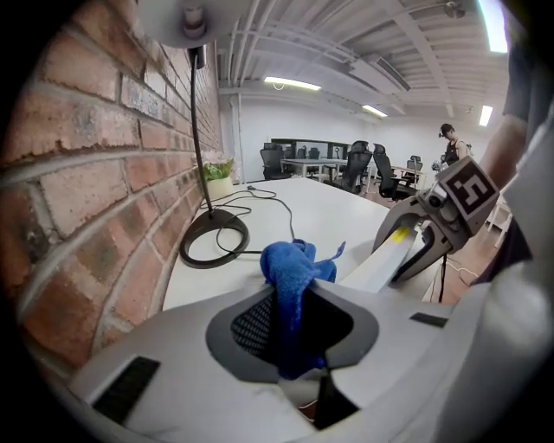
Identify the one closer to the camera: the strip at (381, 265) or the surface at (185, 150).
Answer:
The strip at (381, 265).
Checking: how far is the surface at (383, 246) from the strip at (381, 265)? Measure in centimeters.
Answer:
3.5 centimeters.
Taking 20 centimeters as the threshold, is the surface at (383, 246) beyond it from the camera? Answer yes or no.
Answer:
No.
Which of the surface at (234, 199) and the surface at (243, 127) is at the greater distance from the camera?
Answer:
The surface at (243, 127).
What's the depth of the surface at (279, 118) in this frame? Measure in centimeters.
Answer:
317.6 centimeters.
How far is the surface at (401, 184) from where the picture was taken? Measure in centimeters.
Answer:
170.5 centimeters.
